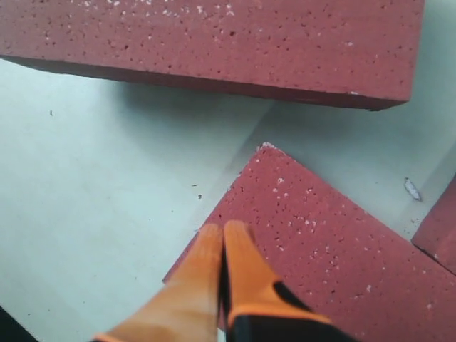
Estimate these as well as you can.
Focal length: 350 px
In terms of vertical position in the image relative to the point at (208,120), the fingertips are further down.
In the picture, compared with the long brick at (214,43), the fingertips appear lower.
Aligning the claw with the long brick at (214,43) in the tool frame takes 0cm to the left and 6cm up.
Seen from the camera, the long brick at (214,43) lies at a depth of 19cm.
